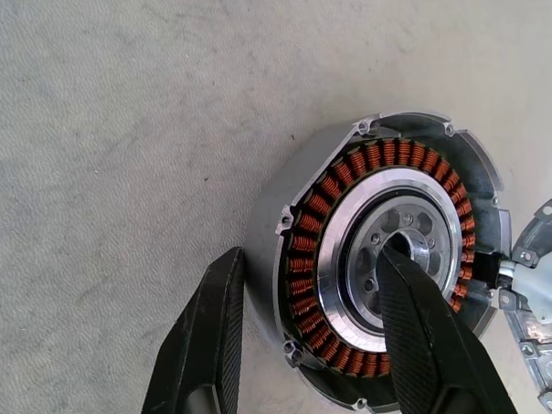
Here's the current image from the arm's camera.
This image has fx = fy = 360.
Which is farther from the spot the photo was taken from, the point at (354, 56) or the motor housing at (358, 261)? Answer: the point at (354, 56)
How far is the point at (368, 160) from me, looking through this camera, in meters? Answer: 0.104m
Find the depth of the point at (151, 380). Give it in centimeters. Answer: 6.2cm
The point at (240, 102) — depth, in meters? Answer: 0.118m
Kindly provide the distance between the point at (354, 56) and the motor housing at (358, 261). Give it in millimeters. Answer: 83mm
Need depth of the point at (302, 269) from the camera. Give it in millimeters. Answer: 99mm
